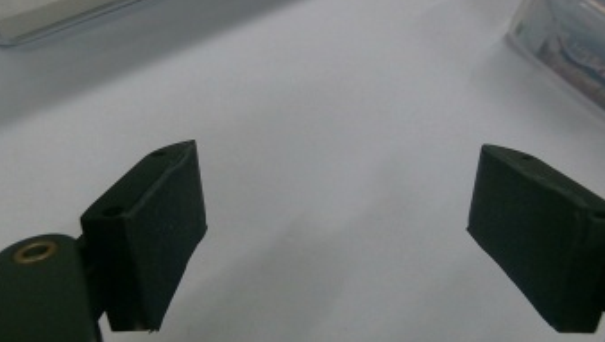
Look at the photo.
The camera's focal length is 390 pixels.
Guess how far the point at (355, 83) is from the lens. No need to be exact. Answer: 18 cm
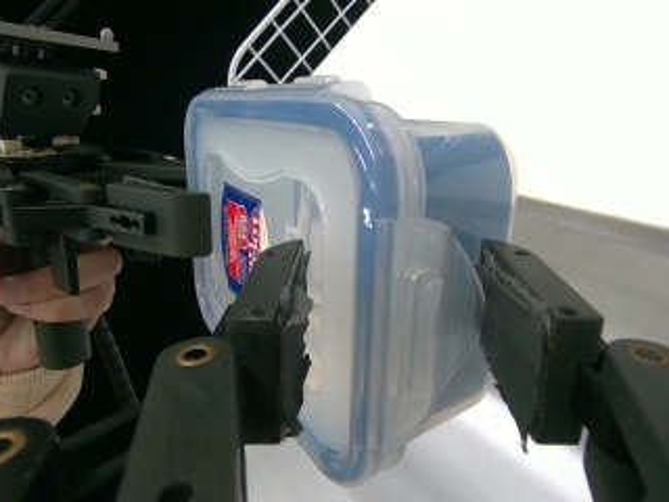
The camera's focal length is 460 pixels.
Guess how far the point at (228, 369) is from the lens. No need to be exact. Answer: 6 cm
